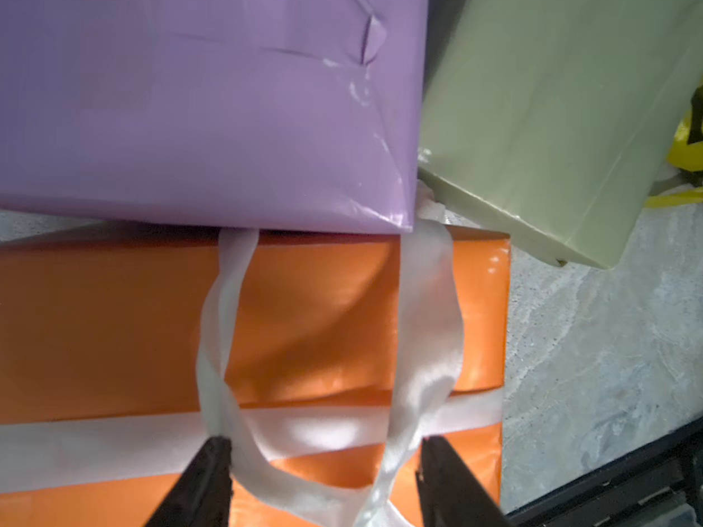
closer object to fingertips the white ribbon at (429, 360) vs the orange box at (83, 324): The white ribbon
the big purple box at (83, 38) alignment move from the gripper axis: 5 centimeters left, then 9 centimeters up
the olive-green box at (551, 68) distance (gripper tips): 19 centimeters
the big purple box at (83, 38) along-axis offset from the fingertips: 3 centimeters
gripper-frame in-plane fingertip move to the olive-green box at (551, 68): 11 centimeters right, then 7 centimeters up
